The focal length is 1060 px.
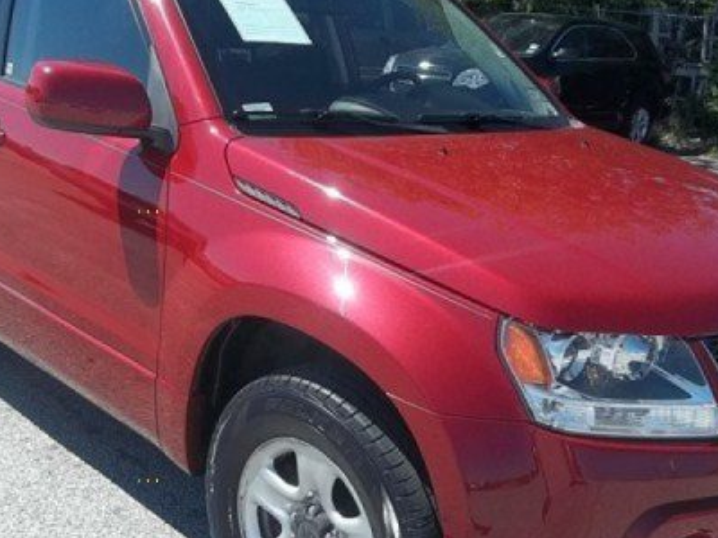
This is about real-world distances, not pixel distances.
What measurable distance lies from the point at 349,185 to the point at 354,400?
0.53 m

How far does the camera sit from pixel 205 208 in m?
2.79

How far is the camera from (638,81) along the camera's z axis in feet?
43.3

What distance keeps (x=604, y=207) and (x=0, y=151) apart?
201 cm

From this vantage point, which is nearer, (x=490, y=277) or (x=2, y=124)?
(x=490, y=277)

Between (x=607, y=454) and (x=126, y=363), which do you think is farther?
(x=126, y=363)

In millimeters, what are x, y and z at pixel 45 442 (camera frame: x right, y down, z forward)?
(-1183, 654, 3981)

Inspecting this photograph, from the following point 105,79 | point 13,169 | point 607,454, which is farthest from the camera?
point 13,169

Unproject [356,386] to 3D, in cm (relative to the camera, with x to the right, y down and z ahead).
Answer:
(-1, 27, 246)

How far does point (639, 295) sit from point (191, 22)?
1.58m

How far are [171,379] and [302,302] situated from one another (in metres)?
0.64

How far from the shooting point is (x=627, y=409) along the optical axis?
2209mm

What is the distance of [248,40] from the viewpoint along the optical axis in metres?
3.18

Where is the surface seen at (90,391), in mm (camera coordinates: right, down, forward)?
(-850, 389, 3339)

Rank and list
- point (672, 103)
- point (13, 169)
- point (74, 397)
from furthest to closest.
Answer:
point (672, 103)
point (74, 397)
point (13, 169)

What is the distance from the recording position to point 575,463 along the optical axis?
215 centimetres

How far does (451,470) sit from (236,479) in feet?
2.49

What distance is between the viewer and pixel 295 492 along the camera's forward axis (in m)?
2.63

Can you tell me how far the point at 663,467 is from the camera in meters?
2.20

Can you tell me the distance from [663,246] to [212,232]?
1131 millimetres

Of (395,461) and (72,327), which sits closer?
(395,461)

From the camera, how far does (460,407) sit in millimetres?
2197

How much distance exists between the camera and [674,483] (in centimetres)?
221
